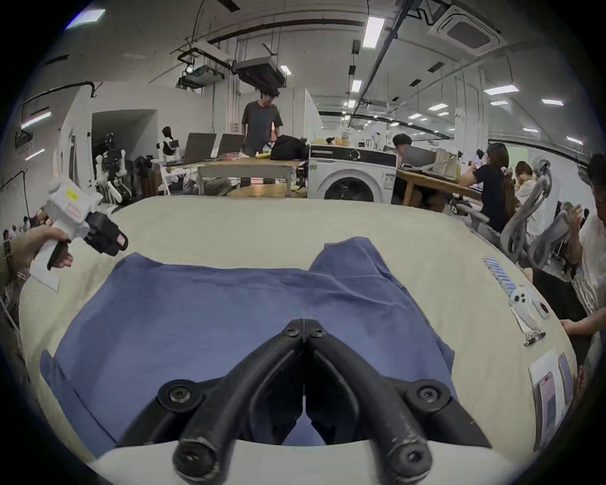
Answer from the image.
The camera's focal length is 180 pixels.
From where this photo was taken, how far away is the point at (284,218) (centimetres)?
=> 58.3cm
Compared with the point at (425,205), is the point at (366,316) closer to the camera?
=> yep
Quick sanity check: the point at (273,157) more than 200cm out from the camera?
=> nope
